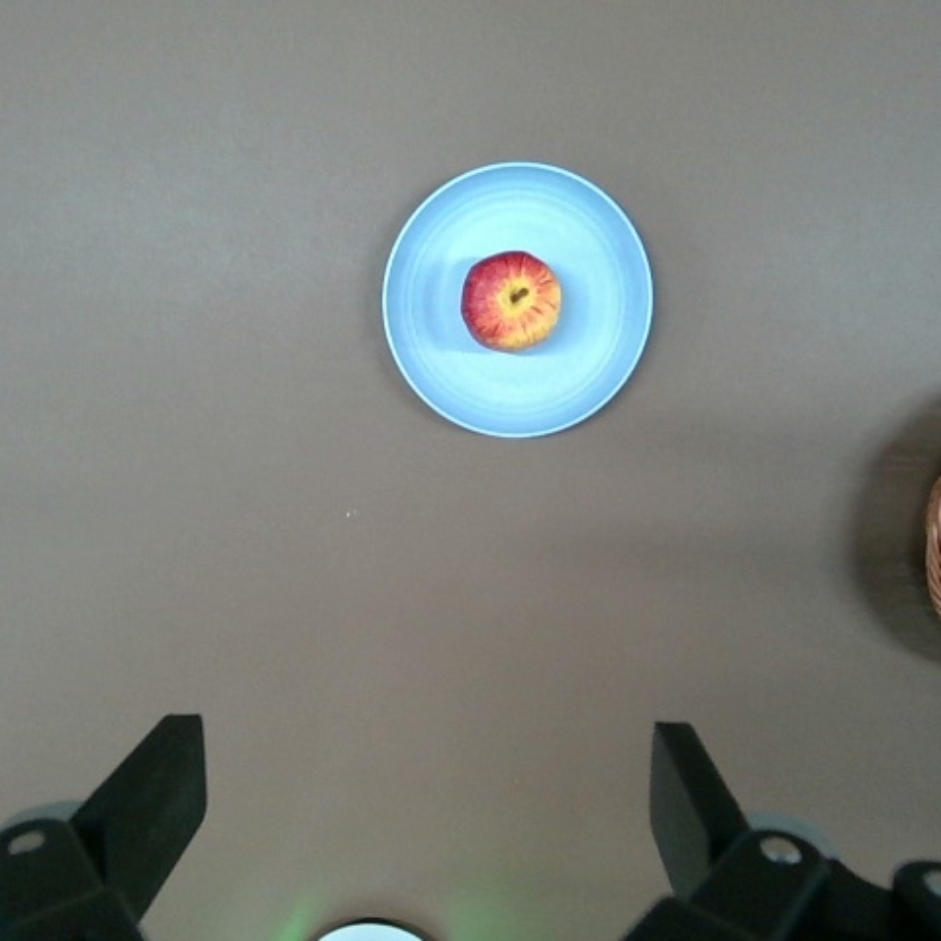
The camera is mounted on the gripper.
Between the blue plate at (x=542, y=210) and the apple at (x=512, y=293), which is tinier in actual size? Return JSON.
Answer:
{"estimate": "apple"}
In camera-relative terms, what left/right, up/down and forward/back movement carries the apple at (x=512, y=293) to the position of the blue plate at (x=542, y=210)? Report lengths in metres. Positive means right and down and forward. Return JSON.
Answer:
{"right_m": 0.024, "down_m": -0.072, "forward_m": 0.042}
